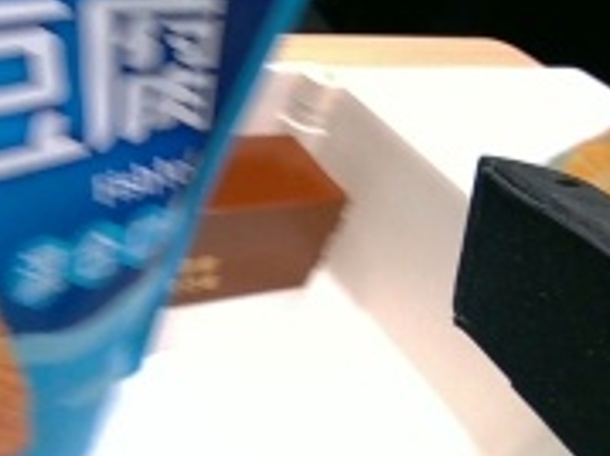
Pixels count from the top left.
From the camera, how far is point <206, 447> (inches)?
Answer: Roughly 10.4 in from the viewpoint.
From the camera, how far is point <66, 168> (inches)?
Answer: Roughly 6.2 in from the viewpoint.
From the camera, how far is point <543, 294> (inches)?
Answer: Roughly 3.8 in from the viewpoint.
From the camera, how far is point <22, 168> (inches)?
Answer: Roughly 5.8 in from the viewpoint.
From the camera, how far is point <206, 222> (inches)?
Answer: Roughly 11.2 in from the viewpoint.
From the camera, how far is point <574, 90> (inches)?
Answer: Roughly 27.3 in from the viewpoint.
